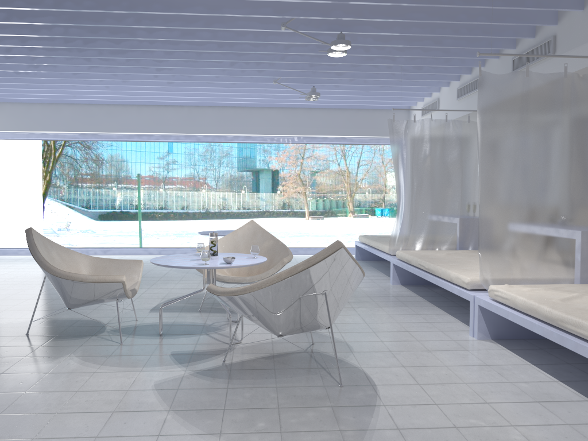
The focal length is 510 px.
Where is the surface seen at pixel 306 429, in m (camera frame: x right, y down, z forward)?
(0.05, 0.88, 2.15)

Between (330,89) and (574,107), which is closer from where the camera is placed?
(574,107)

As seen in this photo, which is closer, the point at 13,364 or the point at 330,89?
the point at 13,364

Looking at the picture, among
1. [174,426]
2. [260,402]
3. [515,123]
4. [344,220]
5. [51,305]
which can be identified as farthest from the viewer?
[344,220]

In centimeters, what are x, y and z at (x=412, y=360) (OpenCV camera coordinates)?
(71, 84, 306)

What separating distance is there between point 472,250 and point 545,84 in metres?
2.63

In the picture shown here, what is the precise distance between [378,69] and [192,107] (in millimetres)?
3500

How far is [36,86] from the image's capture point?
7.06 meters

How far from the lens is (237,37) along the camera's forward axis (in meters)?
4.82

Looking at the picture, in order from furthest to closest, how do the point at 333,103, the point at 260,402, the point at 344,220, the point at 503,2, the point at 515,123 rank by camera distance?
the point at 344,220, the point at 333,103, the point at 503,2, the point at 515,123, the point at 260,402

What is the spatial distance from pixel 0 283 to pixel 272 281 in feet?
14.5

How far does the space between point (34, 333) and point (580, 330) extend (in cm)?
344

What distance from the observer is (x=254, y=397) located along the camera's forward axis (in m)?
2.49

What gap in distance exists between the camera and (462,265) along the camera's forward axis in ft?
14.3

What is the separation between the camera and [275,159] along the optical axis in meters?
10.2

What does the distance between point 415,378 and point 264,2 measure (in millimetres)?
3109

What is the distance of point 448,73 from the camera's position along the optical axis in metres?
6.05

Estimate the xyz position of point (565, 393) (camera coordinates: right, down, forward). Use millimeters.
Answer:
(1370, 871, 2571)

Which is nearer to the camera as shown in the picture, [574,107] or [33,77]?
[574,107]

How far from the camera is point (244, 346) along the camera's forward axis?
10.9 feet

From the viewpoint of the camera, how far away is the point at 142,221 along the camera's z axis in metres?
10.1

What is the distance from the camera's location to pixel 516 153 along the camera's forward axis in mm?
3559

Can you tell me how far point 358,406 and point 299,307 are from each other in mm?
595
